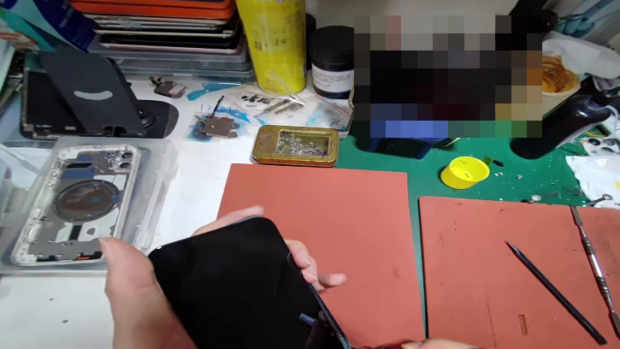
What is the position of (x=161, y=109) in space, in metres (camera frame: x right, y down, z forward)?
(-0.174, -0.097, 0.360)

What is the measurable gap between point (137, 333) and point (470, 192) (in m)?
0.315

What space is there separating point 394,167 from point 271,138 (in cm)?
13.9

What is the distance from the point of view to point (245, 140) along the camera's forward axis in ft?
1.082

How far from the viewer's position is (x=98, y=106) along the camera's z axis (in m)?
0.298

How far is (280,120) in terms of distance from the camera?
349mm

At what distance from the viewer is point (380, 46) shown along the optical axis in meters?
0.326

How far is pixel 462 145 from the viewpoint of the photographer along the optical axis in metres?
0.332

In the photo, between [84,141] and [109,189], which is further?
[84,141]

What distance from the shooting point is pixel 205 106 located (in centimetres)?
35.7

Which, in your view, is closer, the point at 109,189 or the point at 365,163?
the point at 109,189

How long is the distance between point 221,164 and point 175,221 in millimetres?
92

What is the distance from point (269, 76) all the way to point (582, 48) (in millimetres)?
366

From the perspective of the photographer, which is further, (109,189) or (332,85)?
(332,85)

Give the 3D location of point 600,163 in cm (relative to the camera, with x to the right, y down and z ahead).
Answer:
(34.2, -1.7, 30.8)

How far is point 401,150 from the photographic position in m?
0.319

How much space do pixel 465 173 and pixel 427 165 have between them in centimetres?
4.3

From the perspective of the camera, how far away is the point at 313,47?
0.337 m

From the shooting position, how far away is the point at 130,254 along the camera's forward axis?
12.1cm

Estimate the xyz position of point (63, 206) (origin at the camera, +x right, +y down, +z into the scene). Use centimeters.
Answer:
(-21.1, 3.9, 24.7)

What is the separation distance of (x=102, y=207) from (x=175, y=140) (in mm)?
125
